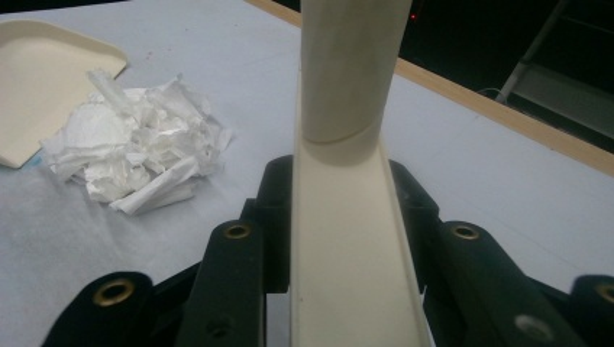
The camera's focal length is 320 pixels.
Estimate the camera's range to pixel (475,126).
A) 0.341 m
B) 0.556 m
A
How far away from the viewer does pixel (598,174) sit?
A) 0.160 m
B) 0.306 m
B
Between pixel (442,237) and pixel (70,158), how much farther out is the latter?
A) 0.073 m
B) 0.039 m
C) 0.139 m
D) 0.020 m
C
